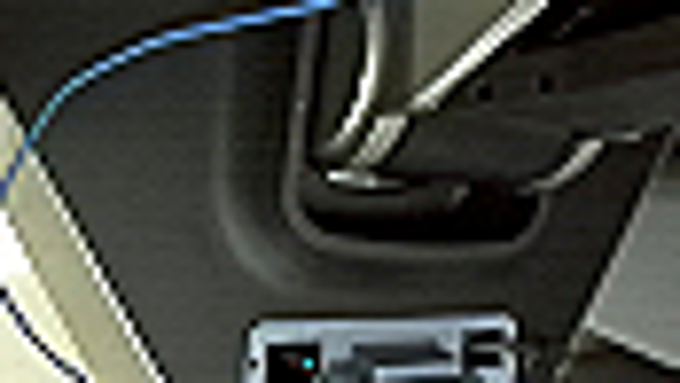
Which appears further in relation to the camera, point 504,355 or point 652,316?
point 652,316

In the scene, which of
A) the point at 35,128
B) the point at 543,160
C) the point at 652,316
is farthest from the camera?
the point at 652,316

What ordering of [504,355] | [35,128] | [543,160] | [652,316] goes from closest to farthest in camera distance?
1. [35,128]
2. [543,160]
3. [504,355]
4. [652,316]

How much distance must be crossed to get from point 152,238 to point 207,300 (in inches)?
1.98

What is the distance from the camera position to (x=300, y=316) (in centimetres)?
44.6

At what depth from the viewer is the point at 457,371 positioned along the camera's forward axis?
489mm

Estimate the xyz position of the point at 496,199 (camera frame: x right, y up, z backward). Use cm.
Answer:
(11.8, -0.6, -55.8)

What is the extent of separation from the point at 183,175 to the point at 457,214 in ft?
0.78

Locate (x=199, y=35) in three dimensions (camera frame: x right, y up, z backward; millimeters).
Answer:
(-81, 90, -402)

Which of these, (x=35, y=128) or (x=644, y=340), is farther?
(x=644, y=340)

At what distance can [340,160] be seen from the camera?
1.304ft

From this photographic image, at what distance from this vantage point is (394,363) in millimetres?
471

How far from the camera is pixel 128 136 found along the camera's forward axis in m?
0.39

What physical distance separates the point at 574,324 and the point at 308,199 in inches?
10.14

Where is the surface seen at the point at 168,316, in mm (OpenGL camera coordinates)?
(-99, -72, -401)

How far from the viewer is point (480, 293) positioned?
21.24 inches

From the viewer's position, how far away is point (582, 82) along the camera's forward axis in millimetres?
292

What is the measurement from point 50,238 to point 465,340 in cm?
30.2

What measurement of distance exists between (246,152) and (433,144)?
0.352 feet

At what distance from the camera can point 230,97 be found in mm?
410

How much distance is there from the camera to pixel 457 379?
48.3 cm

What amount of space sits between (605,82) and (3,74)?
0.29 m
